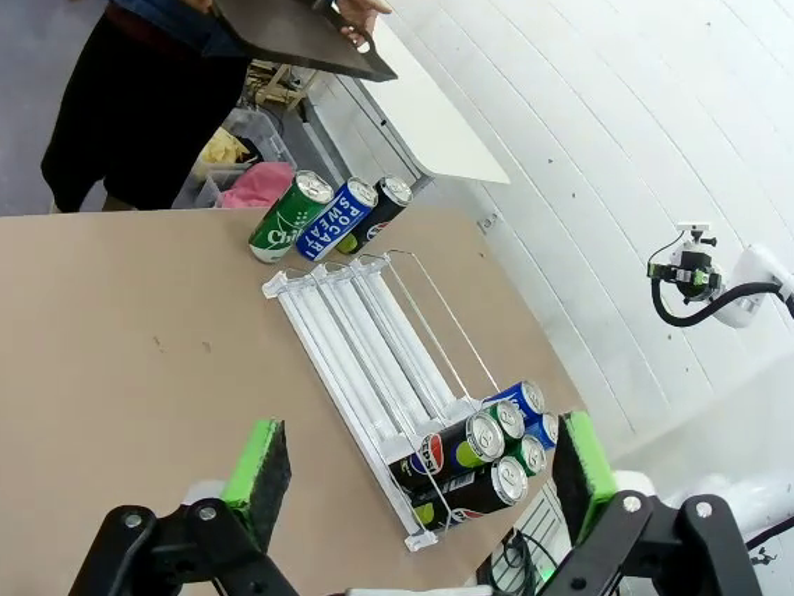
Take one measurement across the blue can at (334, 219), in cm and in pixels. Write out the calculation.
Real size ≈ 13.9 cm
Edge pixels: (301, 254), (369, 185)
Size in the image = √((369 − 301)² + (254 − 185)²) = 97 px
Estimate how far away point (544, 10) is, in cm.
187.4
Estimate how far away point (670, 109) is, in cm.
159.0
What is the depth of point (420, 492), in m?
0.55
